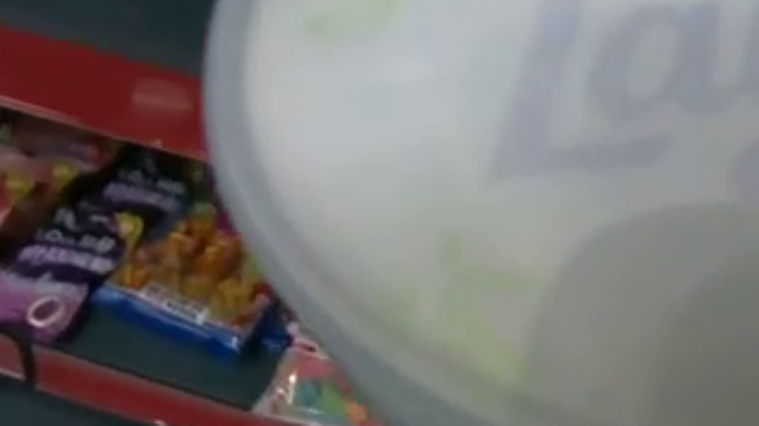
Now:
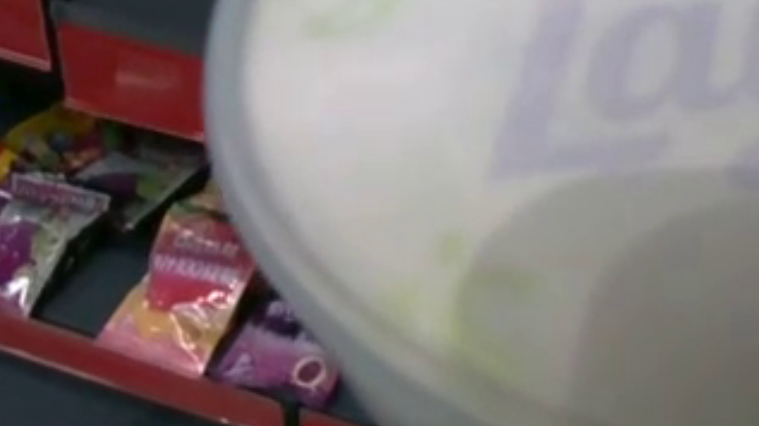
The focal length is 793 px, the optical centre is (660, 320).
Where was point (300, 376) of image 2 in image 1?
[35, 314]
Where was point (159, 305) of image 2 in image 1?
out of view
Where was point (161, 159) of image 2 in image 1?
out of view
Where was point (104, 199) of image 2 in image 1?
out of view
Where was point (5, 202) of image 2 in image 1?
out of view
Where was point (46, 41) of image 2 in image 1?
out of view
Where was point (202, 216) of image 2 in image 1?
out of view
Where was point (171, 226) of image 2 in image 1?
out of view
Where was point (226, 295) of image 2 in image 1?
out of view
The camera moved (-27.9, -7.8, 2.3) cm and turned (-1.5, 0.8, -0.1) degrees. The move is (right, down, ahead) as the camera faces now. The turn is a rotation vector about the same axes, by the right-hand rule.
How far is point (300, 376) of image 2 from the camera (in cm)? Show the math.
Match in image 1: (35, 314)
Lens distortion: small
Corrected for the turn = (35, 314) rotated by (1.5, -0.8, 0.1) degrees = (17, 292)
Parallax in x = 17 - 300 = -283 px
Pixels from centre = 17 - 660 = -643 px
Depth = (focal length * move right - pixels from centre * move ahead) / parallax = (793 * (-27.9) - (-643) * 2.3) / (-283) = (-22124.7 - (-1478.9)) / (-283) = -20645.8 / (-283) = 73.0 cm
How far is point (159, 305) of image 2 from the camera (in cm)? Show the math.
Match in image 1: out of view, so can't triangulate
Depth: about 74.8 cm
